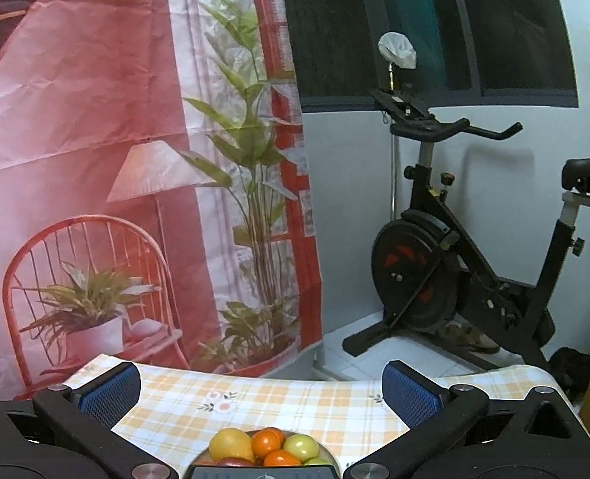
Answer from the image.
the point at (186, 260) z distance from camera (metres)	0.897
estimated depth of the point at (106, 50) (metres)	0.678
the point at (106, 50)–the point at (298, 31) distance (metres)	1.075
